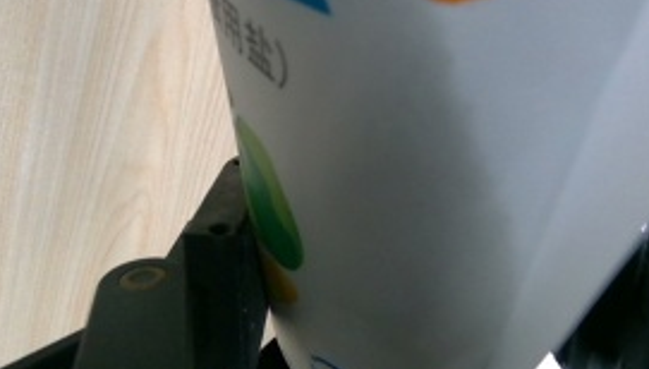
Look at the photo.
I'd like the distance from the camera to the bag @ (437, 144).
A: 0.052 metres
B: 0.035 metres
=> A
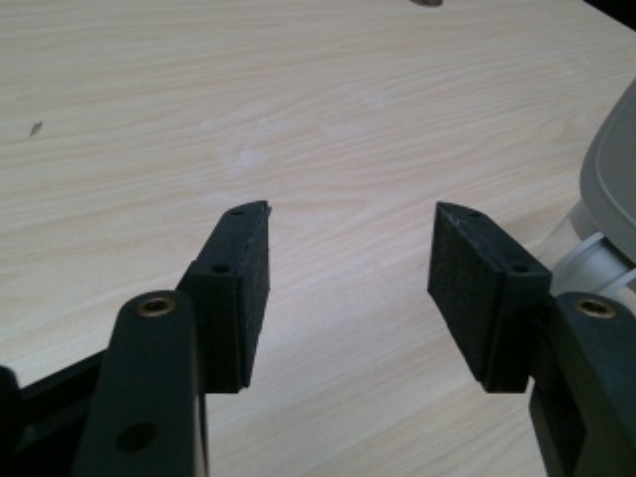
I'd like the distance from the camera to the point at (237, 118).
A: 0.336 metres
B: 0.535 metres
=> A
